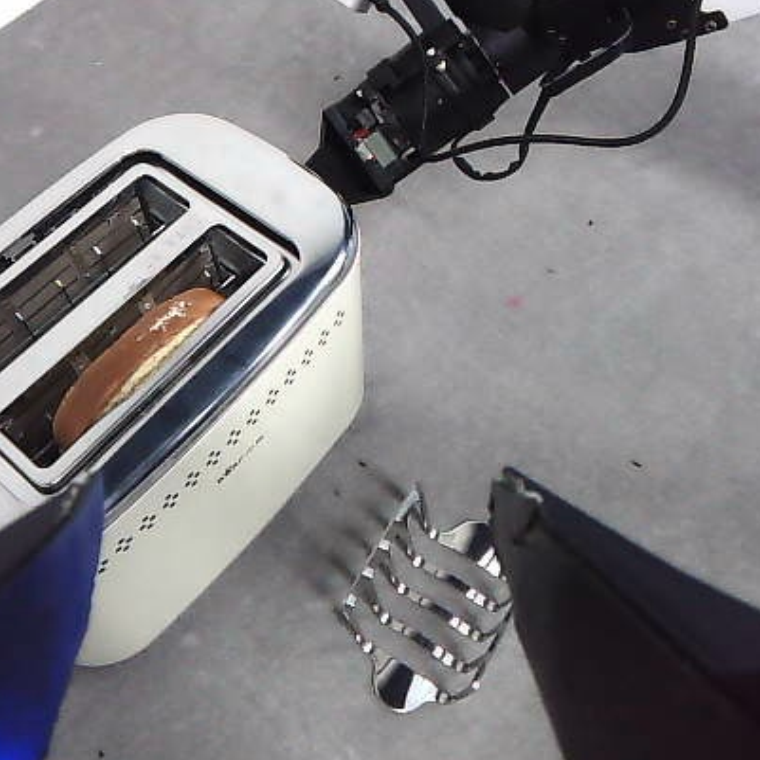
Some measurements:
Q1. how much do we translate the arm in the plane perpendicular to the gripper's axis to target the rack located at 423,616
In inches, please. No need to be exact. Format: JSON Positive means right and up.
A1. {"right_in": 3, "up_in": -10}

Q2. Distance the end effector must still advance to draw level with the rack located at 423,616? In inches, please. No need to be exact. Format: JSON
A2. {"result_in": 11}

